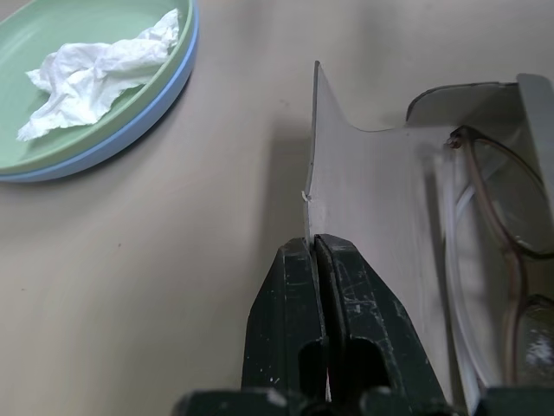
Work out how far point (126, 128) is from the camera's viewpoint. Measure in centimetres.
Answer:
18.3
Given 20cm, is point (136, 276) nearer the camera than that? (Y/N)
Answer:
Y
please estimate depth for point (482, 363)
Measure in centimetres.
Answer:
11.3
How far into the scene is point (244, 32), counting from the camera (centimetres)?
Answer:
22.7
